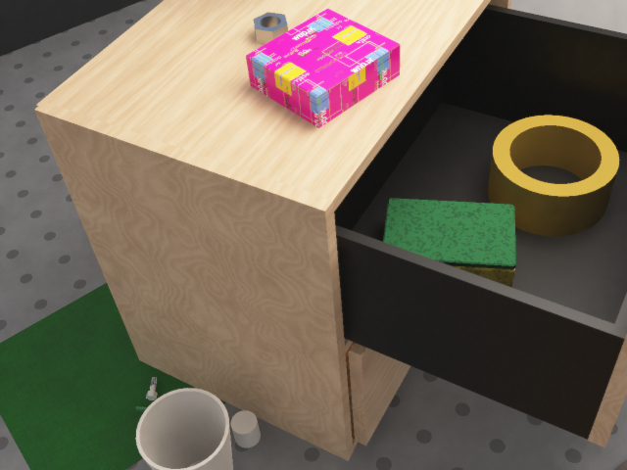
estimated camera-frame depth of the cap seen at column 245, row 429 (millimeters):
733
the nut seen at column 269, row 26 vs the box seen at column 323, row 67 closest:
box
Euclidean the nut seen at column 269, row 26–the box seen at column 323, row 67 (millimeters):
107
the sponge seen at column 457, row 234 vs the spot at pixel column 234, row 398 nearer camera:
sponge seen at column 457, row 234
